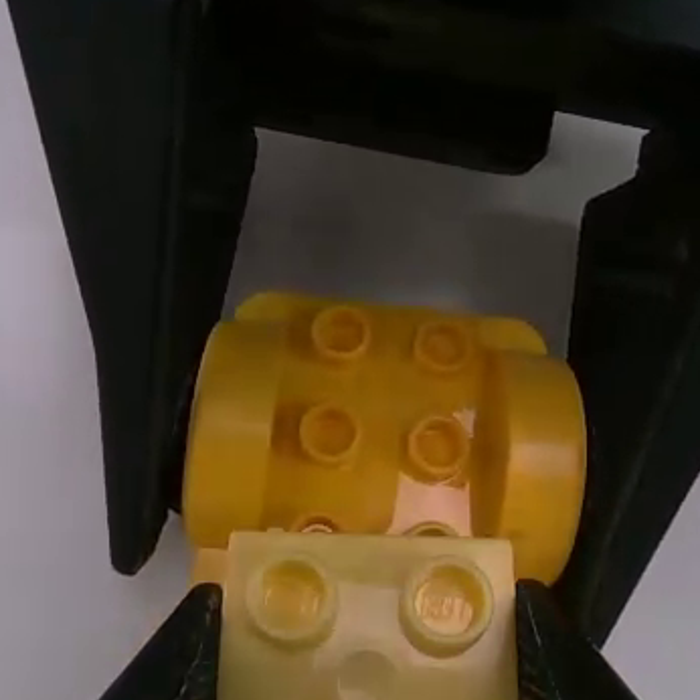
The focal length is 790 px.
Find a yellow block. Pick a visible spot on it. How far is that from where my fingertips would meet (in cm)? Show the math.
Where the fingertips would meet: pixel (353, 632), depth ≈ 9.5 cm
Yellow block: pixel (342, 417), depth ≈ 10.8 cm
Forward = object depth - fingertip depth = 10.8 - 9.5 = 1.3 cm
Right of the fingertips ≈ -0.1 cm
Down from the fingertips ≈ -2.5 cm
Straight-line distance = √(forward² + right² + down²) = √(1.3² + (-0.1)² + (-2.5)²) = 2.8 cm
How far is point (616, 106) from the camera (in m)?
0.105
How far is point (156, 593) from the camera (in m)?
0.128
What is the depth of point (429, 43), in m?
0.095
